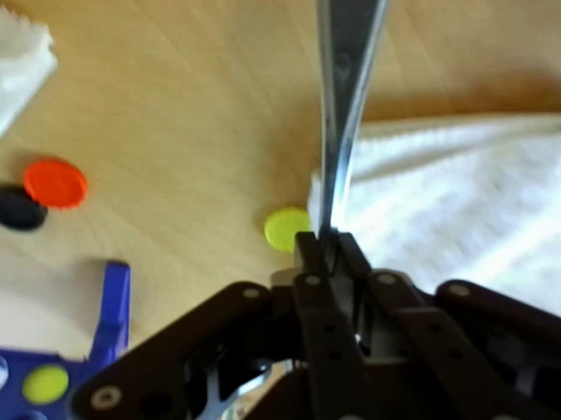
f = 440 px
1. 1.6 centimeters of clearance, enough for the yellow disc at (284,228)? Yes or no?
no
2. Please compare the white cloth at (461,216) and the silver fork at (350,60) and say which is nearer to the camera.
silver fork
